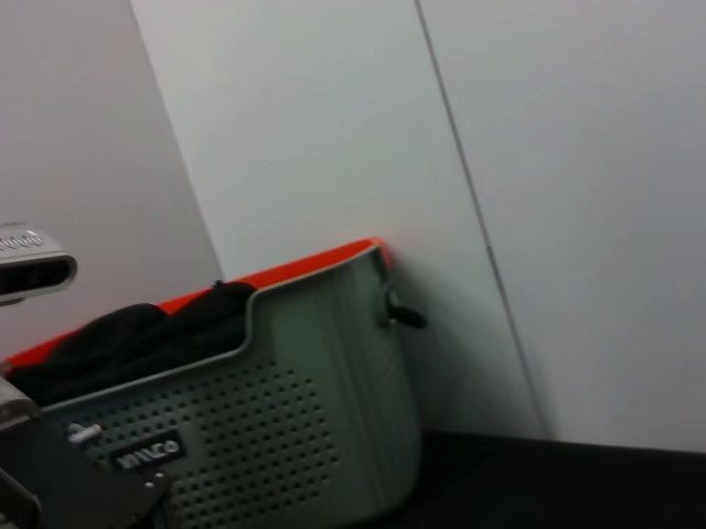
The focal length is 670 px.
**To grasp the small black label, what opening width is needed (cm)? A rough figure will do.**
about 2 cm

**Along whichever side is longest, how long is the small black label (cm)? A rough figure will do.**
about 5 cm

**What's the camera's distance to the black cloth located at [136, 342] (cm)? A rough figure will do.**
about 50 cm

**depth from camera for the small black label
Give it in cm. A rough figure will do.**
about 48 cm

